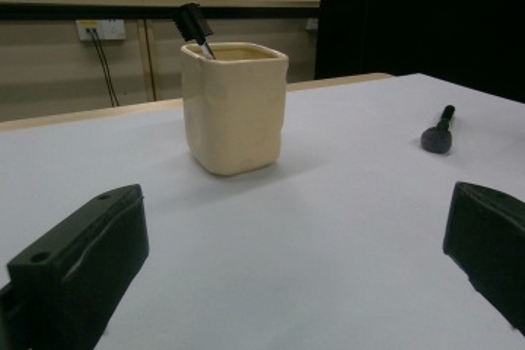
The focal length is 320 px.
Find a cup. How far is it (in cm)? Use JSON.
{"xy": [235, 107], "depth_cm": 26.6}
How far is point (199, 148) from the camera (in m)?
0.301
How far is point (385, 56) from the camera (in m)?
1.409
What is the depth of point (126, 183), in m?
0.292
